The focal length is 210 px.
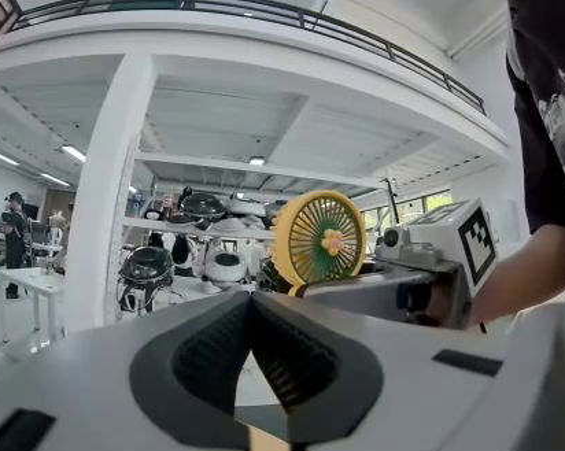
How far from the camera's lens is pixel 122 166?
1.03 meters

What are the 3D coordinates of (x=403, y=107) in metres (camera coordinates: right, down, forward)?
(1.251, -1.100, 1.750)

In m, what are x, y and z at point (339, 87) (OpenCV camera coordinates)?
(0.528, -1.149, 1.521)

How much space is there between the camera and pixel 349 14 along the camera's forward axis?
7.819 feet

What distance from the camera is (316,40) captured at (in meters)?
1.34

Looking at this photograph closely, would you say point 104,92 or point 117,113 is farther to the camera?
point 104,92

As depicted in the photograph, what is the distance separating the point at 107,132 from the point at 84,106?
6.421 feet

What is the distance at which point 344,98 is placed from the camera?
5.468ft

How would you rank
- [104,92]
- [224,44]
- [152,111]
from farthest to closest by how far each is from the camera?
1. [152,111]
2. [104,92]
3. [224,44]

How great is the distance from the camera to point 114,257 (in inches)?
39.96

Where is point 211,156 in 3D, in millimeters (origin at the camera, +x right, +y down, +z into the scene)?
(-1268, -1232, 3448)

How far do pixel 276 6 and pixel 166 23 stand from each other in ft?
4.67

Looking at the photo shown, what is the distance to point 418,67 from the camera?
2.25 m

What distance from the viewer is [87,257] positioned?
34.27 inches

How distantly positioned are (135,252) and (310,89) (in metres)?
1.87

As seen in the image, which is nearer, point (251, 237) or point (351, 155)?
point (251, 237)

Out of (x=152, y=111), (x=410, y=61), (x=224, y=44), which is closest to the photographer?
(x=224, y=44)

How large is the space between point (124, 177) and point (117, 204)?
183 millimetres

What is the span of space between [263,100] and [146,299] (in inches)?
85.77

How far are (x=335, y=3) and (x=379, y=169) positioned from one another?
3026mm

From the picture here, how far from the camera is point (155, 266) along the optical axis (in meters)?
1.18

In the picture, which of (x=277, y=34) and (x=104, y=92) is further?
(x=104, y=92)

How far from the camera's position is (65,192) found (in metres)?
4.31
